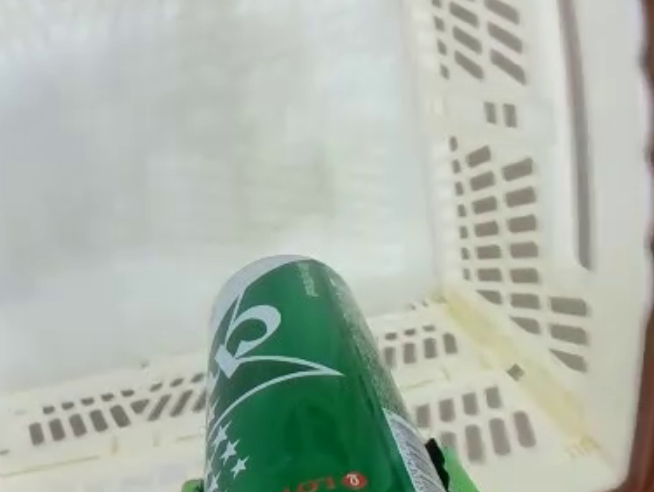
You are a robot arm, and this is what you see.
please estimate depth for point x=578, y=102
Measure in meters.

0.197 meters.

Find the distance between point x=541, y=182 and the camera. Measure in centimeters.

23.6 centimeters.

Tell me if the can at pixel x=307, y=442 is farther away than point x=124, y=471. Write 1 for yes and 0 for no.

0

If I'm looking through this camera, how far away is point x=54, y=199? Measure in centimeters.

31.6 centimeters.

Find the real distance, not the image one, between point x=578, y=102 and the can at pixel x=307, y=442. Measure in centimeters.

14.9 centimeters.

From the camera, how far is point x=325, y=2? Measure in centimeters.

32.0 centimeters.

